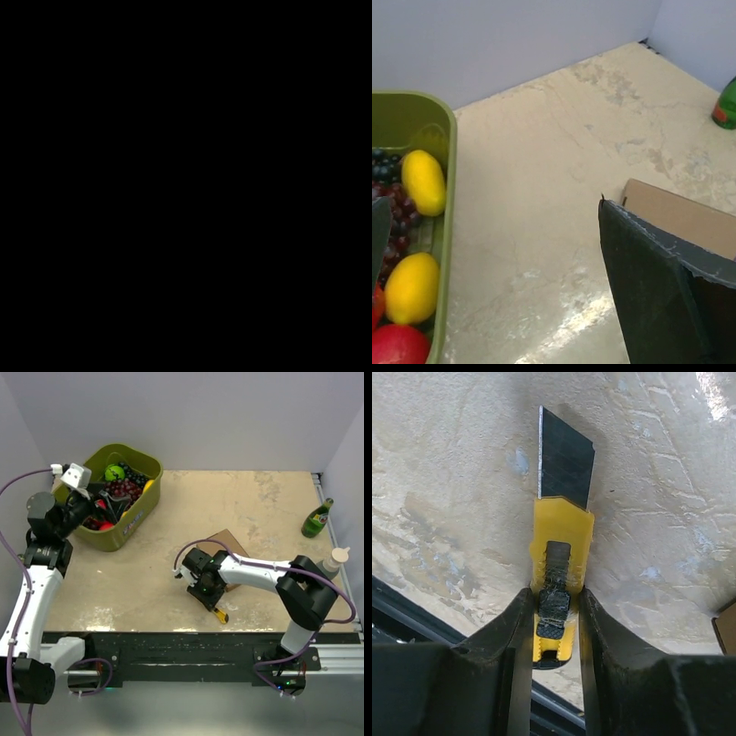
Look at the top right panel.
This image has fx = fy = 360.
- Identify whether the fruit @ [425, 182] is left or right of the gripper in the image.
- My answer: left.
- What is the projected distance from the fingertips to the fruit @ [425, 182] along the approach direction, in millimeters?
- It's 214 mm.
